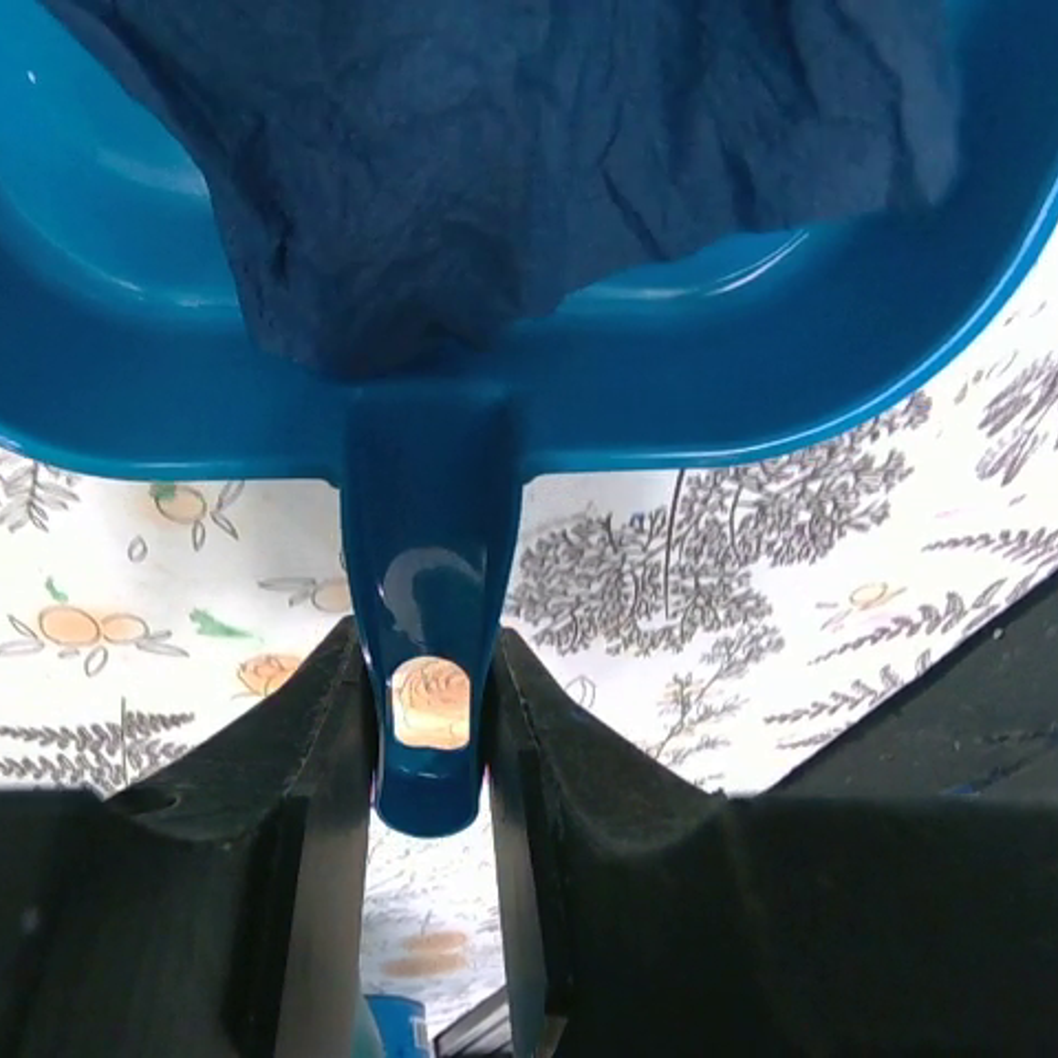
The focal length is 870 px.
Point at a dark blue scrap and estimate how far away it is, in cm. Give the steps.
Position in the image: (428, 166)
Edges: (210, 188), (946, 188)
Span in the image = 946 − 210 = 736 px
Physical span ≈ 7.5 cm
Depth = focal length × physical span ÷ span in the image = 870 × 7.5 ÷ 736 = 8.9 cm
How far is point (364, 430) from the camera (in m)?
0.10
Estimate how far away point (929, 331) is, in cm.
8.7
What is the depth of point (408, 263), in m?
0.10
